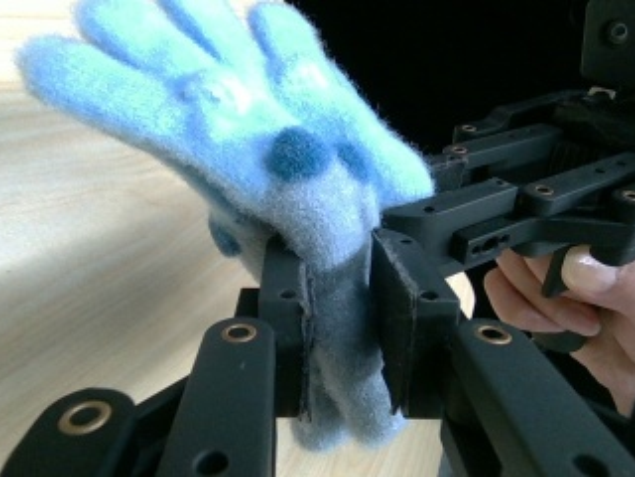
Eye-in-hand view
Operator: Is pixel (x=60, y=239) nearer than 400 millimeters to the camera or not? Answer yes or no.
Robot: yes
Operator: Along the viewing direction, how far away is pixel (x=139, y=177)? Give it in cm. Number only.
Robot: 21.3
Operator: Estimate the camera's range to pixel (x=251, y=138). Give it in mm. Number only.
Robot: 90
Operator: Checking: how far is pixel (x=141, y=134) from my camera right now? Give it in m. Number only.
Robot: 0.083
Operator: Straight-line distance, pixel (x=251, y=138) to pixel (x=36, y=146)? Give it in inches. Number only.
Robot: 5.5
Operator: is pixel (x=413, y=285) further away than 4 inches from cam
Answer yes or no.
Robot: no
